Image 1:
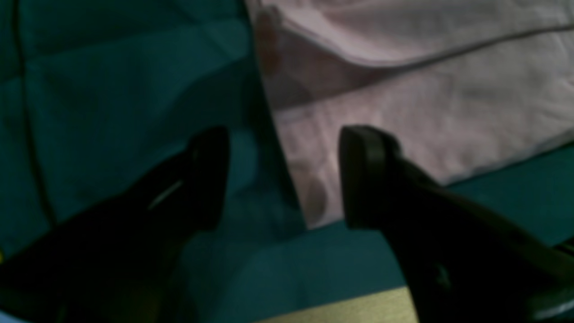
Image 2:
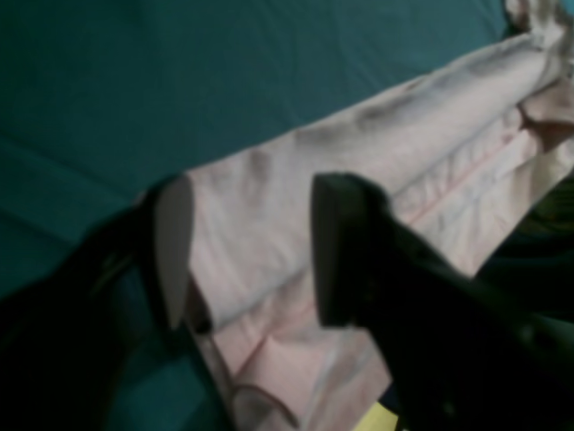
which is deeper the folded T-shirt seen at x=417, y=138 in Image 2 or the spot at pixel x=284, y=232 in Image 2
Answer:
The folded T-shirt seen at x=417, y=138 in Image 2.
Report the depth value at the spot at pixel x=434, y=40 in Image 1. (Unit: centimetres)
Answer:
13.3 centimeters.
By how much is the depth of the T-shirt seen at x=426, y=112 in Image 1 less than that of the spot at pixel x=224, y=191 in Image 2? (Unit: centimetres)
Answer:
3.8 centimeters.
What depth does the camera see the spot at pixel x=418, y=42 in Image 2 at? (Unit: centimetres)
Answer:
30.9 centimeters.
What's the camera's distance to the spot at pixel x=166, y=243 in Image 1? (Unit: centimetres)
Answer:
7.2 centimeters.
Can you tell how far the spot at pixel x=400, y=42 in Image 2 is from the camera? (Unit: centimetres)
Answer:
29.4 centimeters.
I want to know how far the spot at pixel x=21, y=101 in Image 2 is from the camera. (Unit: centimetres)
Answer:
13.5 centimeters.
